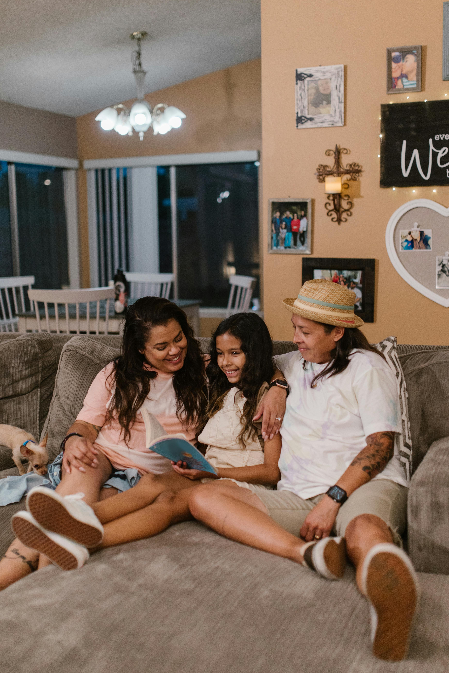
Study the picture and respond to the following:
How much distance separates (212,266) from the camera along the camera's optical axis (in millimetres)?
6398

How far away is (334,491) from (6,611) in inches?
32.4

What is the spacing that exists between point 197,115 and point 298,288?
3.37 m

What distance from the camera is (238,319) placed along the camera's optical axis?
1.96 metres

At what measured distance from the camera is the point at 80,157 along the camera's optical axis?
654cm

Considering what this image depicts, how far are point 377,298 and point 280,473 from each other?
4.94ft

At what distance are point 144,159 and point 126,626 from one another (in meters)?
5.53

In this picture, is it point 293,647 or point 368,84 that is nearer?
point 293,647

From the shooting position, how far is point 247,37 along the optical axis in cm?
516

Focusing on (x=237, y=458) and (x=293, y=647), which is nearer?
(x=293, y=647)

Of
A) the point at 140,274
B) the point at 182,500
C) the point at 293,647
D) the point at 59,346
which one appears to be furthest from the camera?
the point at 140,274

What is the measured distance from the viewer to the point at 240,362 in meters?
1.95

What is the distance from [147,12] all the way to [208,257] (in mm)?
2485

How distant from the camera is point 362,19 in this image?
9.83ft

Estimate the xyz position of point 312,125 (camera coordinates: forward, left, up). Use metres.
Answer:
(3.15, -0.44, 1.05)

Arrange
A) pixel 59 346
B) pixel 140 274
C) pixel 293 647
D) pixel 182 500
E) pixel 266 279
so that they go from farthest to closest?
1. pixel 140 274
2. pixel 266 279
3. pixel 59 346
4. pixel 182 500
5. pixel 293 647

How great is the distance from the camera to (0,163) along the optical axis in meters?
5.66

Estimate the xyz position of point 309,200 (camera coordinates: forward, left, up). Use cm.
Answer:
(320, -43, 69)

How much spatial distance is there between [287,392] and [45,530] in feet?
2.66

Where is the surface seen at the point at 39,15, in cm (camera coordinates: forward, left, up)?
(423, 125, 217)

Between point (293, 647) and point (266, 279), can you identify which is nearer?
point (293, 647)

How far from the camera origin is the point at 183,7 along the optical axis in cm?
449

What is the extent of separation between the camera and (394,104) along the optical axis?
2993 millimetres
